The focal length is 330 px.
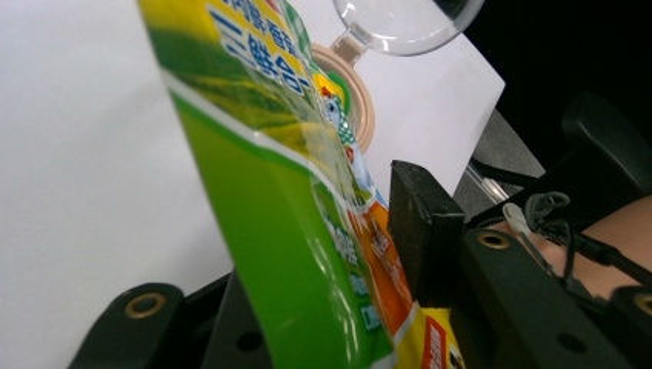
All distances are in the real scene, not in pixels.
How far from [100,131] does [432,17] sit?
0.215 meters

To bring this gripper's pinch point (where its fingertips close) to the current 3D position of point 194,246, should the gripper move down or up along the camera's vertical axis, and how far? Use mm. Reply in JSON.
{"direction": "down", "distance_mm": 39}

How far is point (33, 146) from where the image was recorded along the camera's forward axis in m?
0.197

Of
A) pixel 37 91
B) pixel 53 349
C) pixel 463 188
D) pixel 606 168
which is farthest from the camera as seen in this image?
pixel 463 188

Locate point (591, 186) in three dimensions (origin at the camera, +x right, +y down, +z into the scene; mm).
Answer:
(287, 2, 358)

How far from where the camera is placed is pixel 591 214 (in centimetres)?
37.8

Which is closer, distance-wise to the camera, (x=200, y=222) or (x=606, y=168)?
(x=200, y=222)

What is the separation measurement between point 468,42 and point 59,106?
0.453 meters

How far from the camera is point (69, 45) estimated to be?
0.222 metres

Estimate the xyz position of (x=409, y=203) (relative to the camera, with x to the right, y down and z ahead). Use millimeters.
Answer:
(22, 5, 88)

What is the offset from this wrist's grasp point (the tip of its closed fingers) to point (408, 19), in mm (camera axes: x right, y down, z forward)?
(36, -94, 73)

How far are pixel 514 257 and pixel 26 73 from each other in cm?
27.7

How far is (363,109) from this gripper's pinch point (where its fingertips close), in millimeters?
104

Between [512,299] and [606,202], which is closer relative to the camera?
[512,299]

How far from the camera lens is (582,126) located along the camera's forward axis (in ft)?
1.094

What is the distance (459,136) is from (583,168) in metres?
0.131

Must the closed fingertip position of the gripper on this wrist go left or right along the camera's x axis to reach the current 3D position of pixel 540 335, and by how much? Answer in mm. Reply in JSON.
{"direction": "right", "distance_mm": 23}

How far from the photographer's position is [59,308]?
0.595 ft

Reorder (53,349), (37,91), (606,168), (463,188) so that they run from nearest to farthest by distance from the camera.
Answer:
(53,349) → (37,91) → (606,168) → (463,188)

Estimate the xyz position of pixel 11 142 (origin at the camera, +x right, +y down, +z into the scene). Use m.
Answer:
(-0.183, -0.025, 0.193)

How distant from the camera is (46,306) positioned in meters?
0.179

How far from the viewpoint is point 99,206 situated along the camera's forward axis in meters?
0.203

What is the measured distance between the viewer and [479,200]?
52.26 inches

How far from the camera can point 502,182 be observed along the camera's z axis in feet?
4.375

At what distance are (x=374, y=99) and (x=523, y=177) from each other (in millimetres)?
1183

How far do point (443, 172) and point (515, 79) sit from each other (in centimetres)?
95.0

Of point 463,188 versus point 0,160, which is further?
point 463,188
